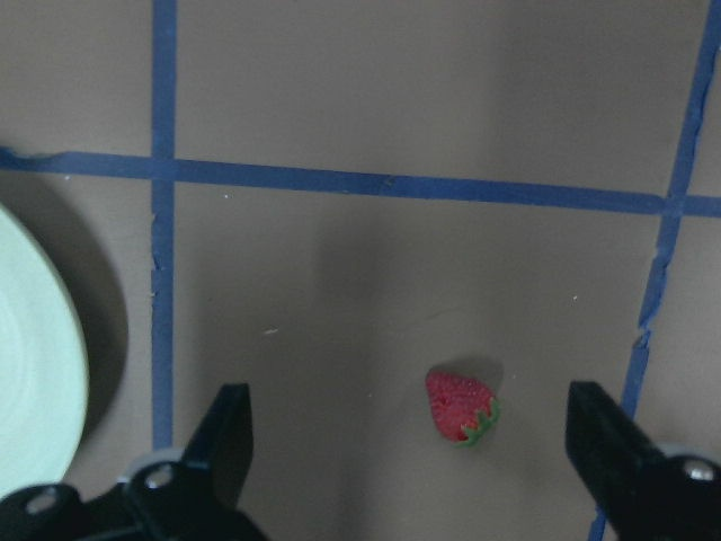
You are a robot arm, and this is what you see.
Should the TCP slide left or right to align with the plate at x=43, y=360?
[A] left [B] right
[A]
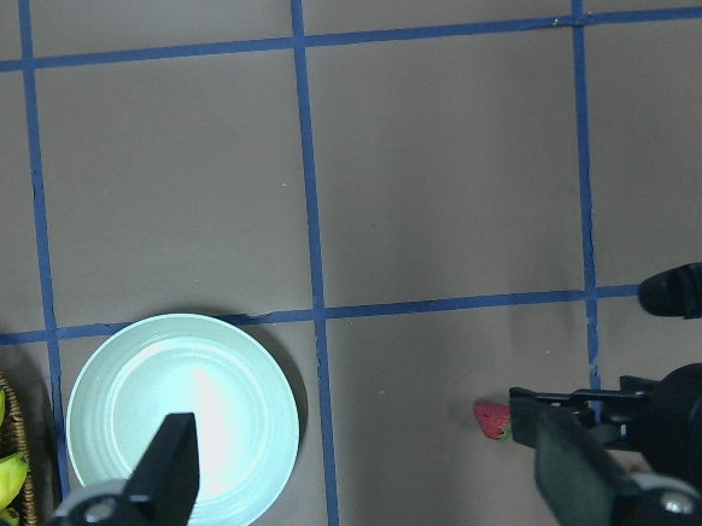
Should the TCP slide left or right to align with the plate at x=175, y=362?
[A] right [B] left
[B]
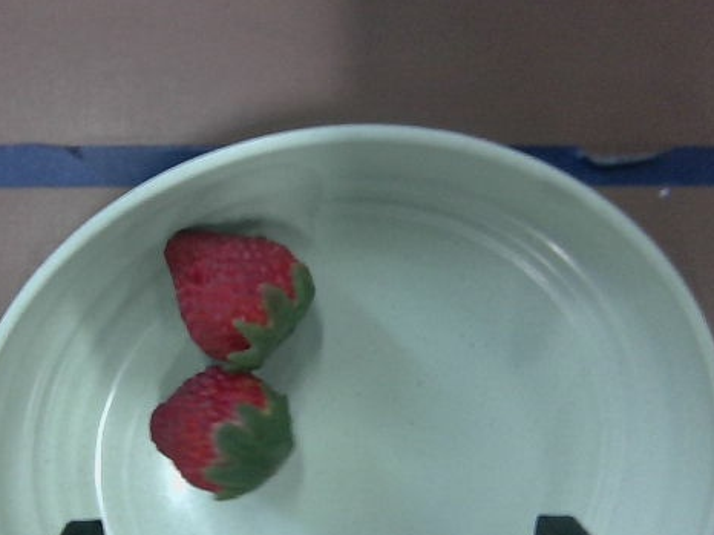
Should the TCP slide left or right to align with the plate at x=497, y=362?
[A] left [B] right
[B]
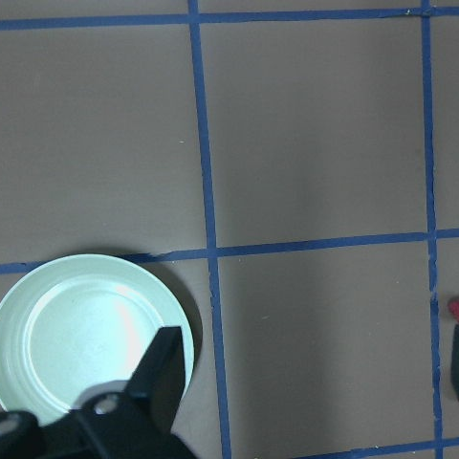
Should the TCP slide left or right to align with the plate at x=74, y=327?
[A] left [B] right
[A]
